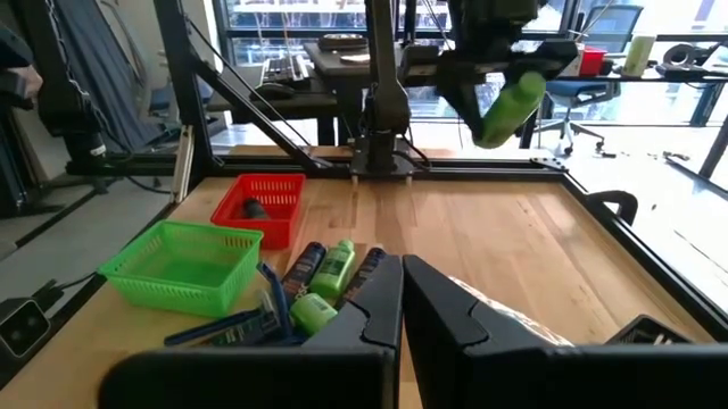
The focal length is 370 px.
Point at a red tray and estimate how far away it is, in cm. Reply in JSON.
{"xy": [276, 189], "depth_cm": 63.3}
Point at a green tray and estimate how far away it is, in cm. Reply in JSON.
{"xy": [183, 270], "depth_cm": 48.8}
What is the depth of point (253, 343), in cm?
36.9
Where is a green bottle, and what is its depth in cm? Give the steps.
Location: (516, 102)
Edge pixels: (480, 145), (539, 74)
Apparent size = √((539 - 480)² + (145 - 74)²) = 92 px
Real size ≈ 9.0 cm
Depth = focal length · real size / apparent size = 370 · 9.0 / 92 = 36.2 cm
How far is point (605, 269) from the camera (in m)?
0.507
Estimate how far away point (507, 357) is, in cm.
4.5
